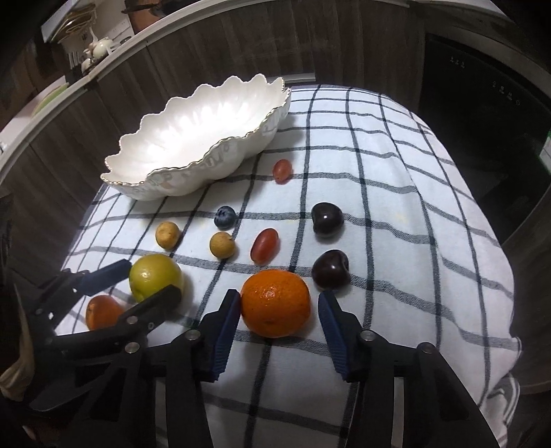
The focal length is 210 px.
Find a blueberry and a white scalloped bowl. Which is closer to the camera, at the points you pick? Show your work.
Blueberry: at (224, 218), depth: about 18.8 cm
White scalloped bowl: at (190, 145), depth: about 29.6 cm
Comparison: 18.8 < 29.6
Closer to the camera: blueberry
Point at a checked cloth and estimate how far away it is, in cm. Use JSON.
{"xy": [431, 271], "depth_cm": 12.5}
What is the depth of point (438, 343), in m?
0.096
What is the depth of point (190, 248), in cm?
19.1
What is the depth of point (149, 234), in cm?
21.4
